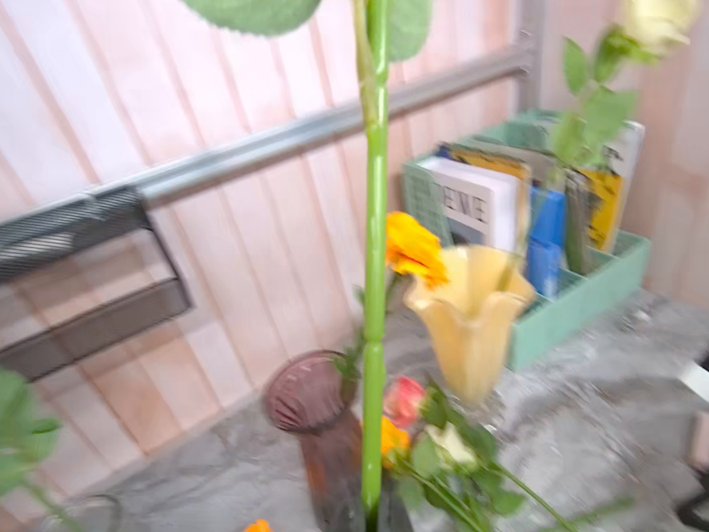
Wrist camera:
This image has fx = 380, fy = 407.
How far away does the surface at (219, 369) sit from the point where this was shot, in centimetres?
66.9 centimetres
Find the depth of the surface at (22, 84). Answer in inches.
17.9 inches
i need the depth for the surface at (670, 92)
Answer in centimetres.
58.6 centimetres
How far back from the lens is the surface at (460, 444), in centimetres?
46.1 centimetres
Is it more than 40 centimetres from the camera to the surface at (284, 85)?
yep
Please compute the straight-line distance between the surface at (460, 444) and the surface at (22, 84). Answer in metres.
0.638 metres
